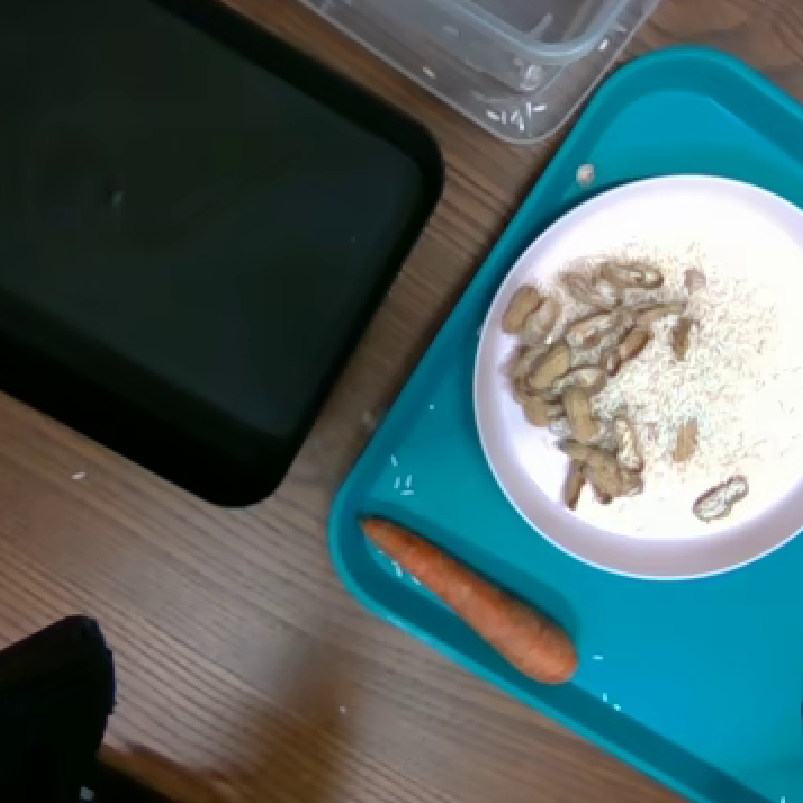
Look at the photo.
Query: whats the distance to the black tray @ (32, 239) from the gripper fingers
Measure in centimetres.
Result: Looks like 33.2 centimetres.
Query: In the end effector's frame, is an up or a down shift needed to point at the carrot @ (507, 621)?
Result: Shift down.
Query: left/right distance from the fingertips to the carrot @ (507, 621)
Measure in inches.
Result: Roughly 0.9 inches right.
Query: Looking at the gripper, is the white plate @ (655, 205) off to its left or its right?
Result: Confirmed: right.
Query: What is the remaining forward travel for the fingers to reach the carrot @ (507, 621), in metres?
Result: Estimated 0.197 metres.
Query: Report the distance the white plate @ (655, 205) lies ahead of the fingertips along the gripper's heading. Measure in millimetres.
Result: Roughly 266 millimetres ahead of the tips.
